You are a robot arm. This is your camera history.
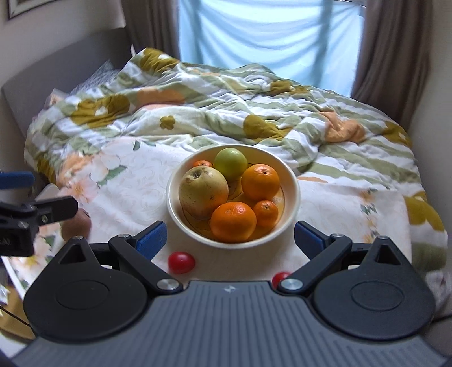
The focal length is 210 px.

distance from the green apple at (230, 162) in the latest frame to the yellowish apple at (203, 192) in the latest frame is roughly three inches
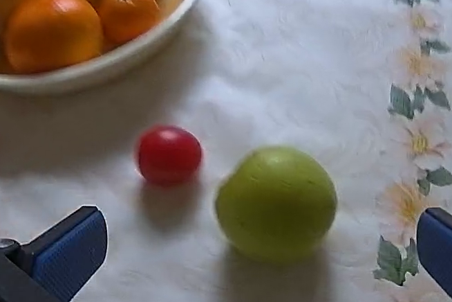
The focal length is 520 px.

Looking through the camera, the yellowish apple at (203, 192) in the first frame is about ten inches away.
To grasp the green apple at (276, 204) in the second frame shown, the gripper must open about two inches.
